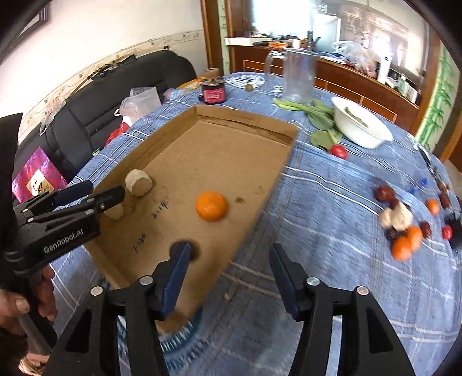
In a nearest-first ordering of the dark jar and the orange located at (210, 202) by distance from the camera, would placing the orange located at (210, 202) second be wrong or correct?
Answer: wrong
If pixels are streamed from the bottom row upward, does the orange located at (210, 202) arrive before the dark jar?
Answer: yes
